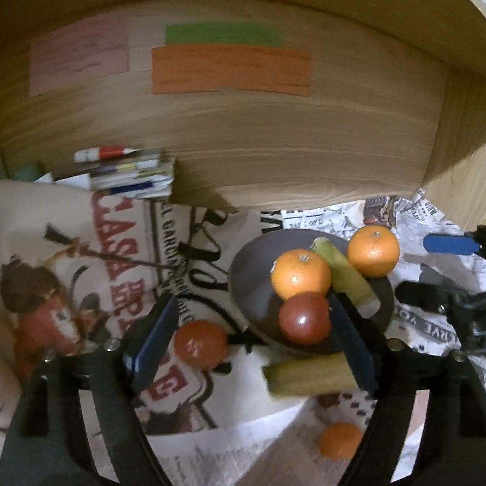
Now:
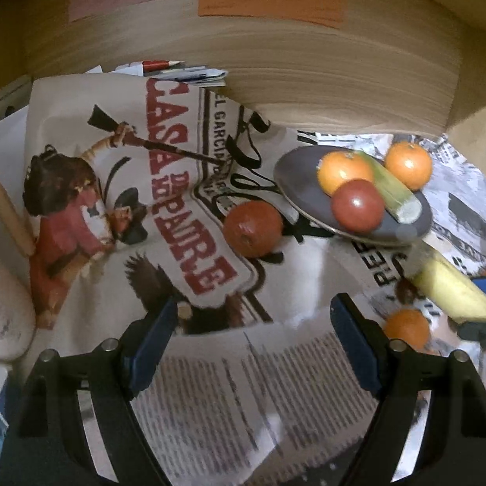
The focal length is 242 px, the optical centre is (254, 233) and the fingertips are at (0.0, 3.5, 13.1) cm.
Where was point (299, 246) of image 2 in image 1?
[246, 357]
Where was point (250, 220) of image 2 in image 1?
[195, 342]
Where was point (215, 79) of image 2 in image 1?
[161, 187]
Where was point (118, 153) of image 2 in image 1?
[77, 262]
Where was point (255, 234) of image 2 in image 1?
[200, 356]
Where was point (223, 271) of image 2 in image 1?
[176, 380]
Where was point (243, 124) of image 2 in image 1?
[196, 226]
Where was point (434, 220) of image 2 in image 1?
[398, 305]
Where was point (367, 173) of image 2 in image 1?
[319, 278]
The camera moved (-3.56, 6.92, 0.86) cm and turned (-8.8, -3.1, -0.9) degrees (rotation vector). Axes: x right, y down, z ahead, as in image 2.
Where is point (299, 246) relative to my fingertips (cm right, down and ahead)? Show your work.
Same point in image 1: (246, 357)
Lens distortion: too large to triangulate
Estimated depth ≈ 20.7 cm
Right of the camera = (x - centre x) × depth / focal length = (299 - 254) × 20.7 / 242 = 3.8 cm
Down from the camera = (y - centre y) × depth / focal length = (246 - 233) × 20.7 / 242 = 1.1 cm
Offset = (right, down, depth) - fingertips = (3.8, 1.1, 20.7) - (0.0, 3.5, 13.1) = (3.8, -2.4, 7.6) cm
Between the fingers? no
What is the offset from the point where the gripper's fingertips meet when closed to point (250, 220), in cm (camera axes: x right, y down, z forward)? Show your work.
Same point in image 1: (195, 342)
Lens distortion: too large to triangulate
Estimated depth ≈ 18.0 cm
Right of the camera = (x - centre x) × depth / focal length = (250 - 254) × 18.0 / 242 = -0.3 cm
Down from the camera = (y - centre y) × depth / focal length = (220 - 233) × 18.0 / 242 = -1.0 cm
Offset = (right, down, depth) - fingertips = (-0.3, -1.0, 18.0) - (0.0, 3.5, 13.1) = (-0.3, -4.5, 4.9) cm
Between the fingers? no
